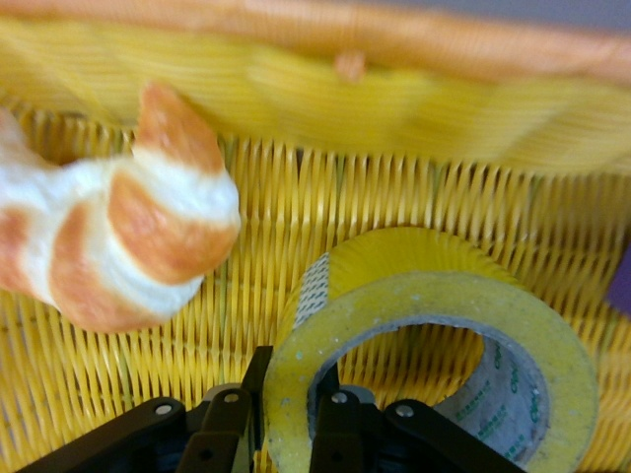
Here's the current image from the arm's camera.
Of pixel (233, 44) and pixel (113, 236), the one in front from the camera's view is pixel (233, 44).
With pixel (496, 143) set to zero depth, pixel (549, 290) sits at 39 mm.
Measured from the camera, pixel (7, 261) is 126 mm away.
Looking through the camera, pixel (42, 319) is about 177 mm away.
